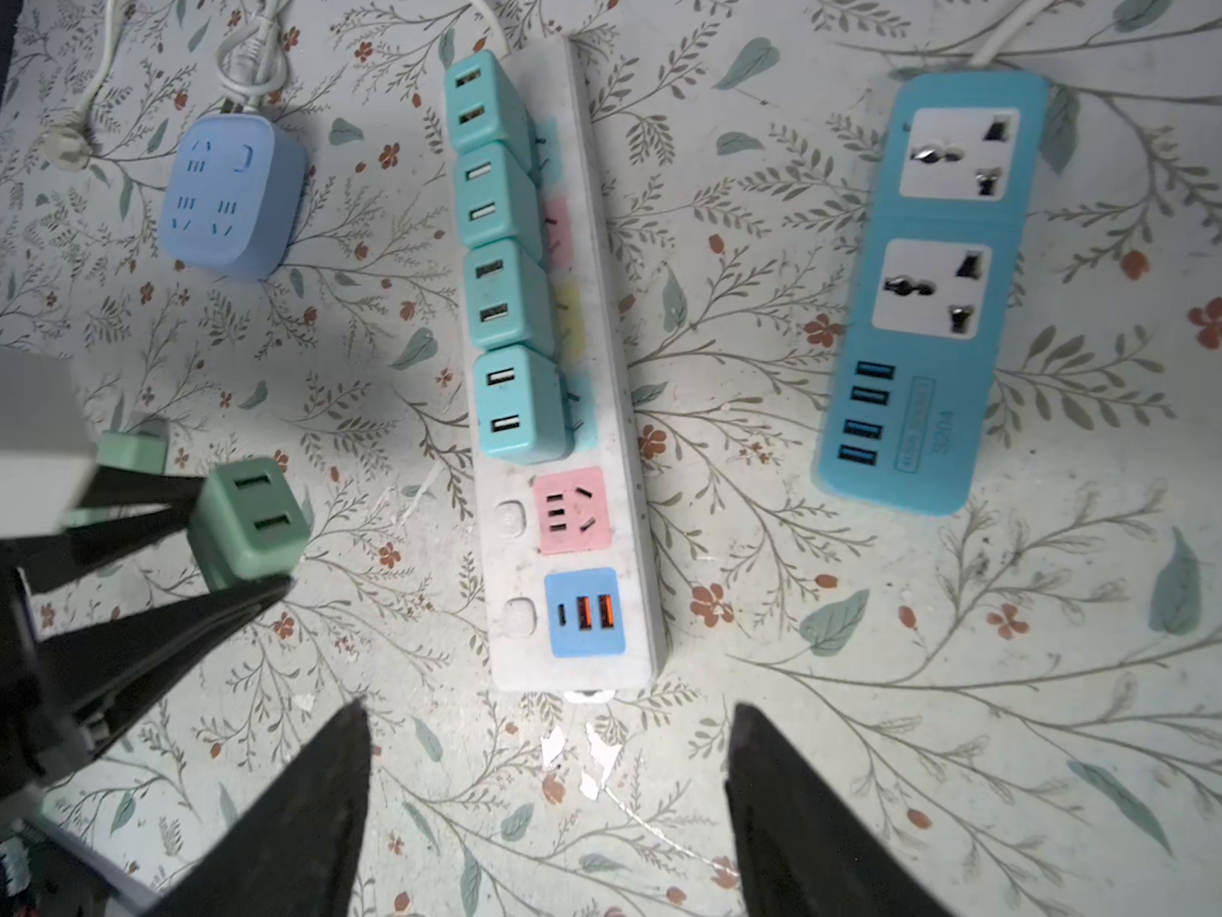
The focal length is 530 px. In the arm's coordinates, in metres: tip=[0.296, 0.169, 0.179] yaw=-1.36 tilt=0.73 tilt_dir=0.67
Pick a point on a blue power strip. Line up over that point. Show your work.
Blue power strip: at (927, 296)
Going straight down, the gripper lands at: (677, 605)
Gap right in the image ≈ 0.103 m
Gap up in the image ≈ 0.114 m
Image right, in the arm's axes = (cos(yaw), sin(yaw)) = (cos(-1.36), sin(-1.36)) = (0.209, -0.978)
Image up, in the arm's axes = (-sin(yaw), cos(yaw)) = (0.978, 0.209)
Move = gap right × image right + gap up × image up = 0.103 × (0.209, -0.978) + 0.114 × (0.978, 0.209) = (0.133, -0.077) m
Goal = tip + move = (0.296, 0.169) + (0.133, -0.077) = (0.429, 0.092) m
Length of the move = √(0.133² + (-0.077)²) = 0.154 m
Already lined up (within 0.02 m)? 0.154 ≥ 0.02, so no
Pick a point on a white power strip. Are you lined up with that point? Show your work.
White power strip: at (517, 649)
Going straight down, the gripper lands at: (677, 605)
Gap right in the image ≈ -0.069 m
Gap up in the image ≈ -0.018 m
Image right, in the arm's axes = (cos(yaw), sin(yaw)) = (cos(-1.36), sin(-1.36)) = (0.209, -0.978)
Image up, in the arm's axes = (-sin(yaw), cos(yaw)) = (0.978, 0.209)
Move = gap right × image right + gap up × image up = -0.069 × (0.209, -0.978) + (-0.018) × (0.978, 0.209) = (-0.032, 0.064) m
Goal = tip + move = (0.296, 0.169) + (-0.032, 0.064) = (0.264, 0.233) m
Length of the move = √((-0.032)² + 0.064²) = 0.072 m
Lined up (within 0.02 m)? 0.072 ≥ 0.02, so no
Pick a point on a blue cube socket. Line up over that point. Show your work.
Blue cube socket: at (228, 194)
Going straight down, the gripper lands at: (677, 605)
Gap right in the image ≈ -0.276 m
Gap up in the image ≈ 0.238 m
Image right, in the arm's axes = (cos(yaw), sin(yaw)) = (cos(-1.36), sin(-1.36)) = (0.209, -0.978)
Image up, in the arm's axes = (-sin(yaw), cos(yaw)) = (0.978, 0.209)
Move = gap right × image right + gap up × image up = -0.276 × (0.209, -0.978) + 0.238 × (0.978, 0.209) = (0.175, 0.320) m
Goal = tip + move = (0.296, 0.169) + (0.175, 0.320) = (0.471, 0.489) m
Length of the move = √(0.175² + 0.320²) = 0.365 m
Already lined up (within 0.02 m)? 0.365 ≥ 0.02, so no
